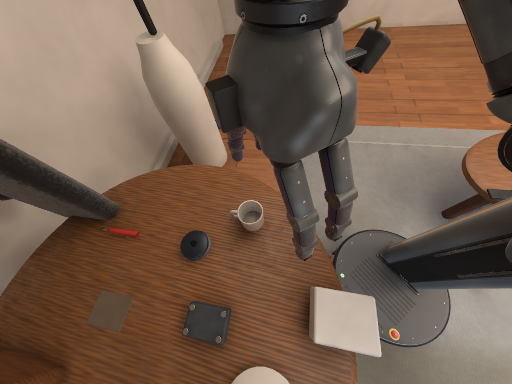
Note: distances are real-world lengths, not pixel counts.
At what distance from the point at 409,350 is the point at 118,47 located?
2.787 m

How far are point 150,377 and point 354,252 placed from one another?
3.572ft

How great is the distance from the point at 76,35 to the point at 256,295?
1.754 metres

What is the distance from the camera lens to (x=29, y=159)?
50.6 centimetres

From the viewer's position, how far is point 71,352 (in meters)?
0.565

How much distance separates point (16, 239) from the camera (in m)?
0.943

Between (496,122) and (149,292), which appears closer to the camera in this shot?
(149,292)

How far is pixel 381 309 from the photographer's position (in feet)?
3.186

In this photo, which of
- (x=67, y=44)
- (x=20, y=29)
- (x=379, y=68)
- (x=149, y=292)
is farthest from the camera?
(x=379, y=68)

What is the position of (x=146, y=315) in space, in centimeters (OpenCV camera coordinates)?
(-35.3, 39.8, 59.2)

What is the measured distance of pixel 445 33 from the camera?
257.3cm

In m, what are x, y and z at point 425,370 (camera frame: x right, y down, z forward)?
(0.943, 0.993, 1.022)

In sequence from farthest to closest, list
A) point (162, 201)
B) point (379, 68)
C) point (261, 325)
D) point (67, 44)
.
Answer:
1. point (379, 68)
2. point (67, 44)
3. point (162, 201)
4. point (261, 325)

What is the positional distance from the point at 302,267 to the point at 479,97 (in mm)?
2877

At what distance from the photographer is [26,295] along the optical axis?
0.660m

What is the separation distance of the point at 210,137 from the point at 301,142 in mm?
1517

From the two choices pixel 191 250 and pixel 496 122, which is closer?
pixel 191 250

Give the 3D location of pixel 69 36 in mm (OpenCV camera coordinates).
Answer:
(-1092, -911, 1076)

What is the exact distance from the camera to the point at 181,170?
0.860m

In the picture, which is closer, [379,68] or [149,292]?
[149,292]

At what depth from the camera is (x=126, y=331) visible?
0.577 metres

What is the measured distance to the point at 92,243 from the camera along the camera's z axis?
730 millimetres

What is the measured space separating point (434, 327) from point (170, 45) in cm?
204.0
